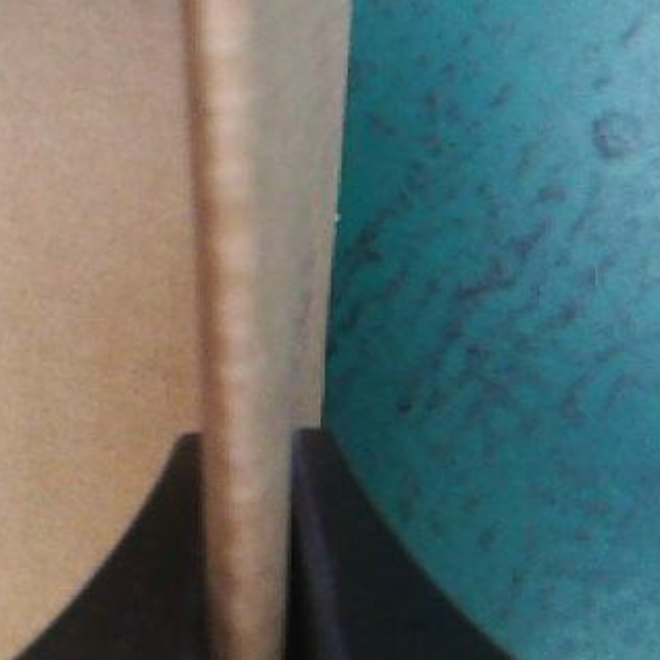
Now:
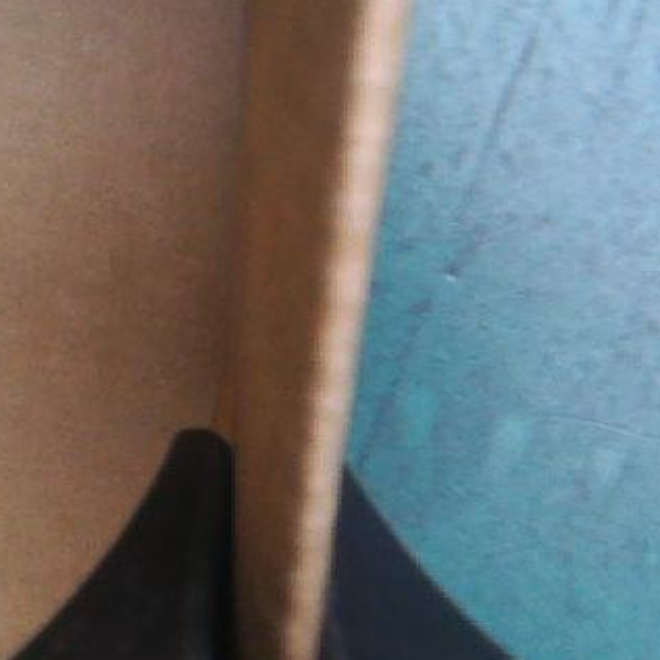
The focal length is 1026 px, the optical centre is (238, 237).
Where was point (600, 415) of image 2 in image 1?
out of view
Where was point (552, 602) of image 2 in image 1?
out of view
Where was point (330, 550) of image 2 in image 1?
on the gripper
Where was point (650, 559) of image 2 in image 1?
out of view
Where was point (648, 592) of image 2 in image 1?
out of view
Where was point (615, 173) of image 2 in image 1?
out of view
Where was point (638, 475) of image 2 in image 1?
out of view
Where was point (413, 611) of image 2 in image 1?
on the gripper
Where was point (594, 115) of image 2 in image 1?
out of view
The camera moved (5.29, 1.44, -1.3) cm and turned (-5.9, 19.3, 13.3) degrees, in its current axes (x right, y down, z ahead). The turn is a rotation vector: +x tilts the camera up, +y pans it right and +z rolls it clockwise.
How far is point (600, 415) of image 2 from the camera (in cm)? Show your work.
In image 1: out of view, so can't triangulate
Depth ≈ 22.2 cm
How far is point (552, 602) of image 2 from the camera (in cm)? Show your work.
In image 1: out of view, so can't triangulate
Depth ≈ 22.7 cm
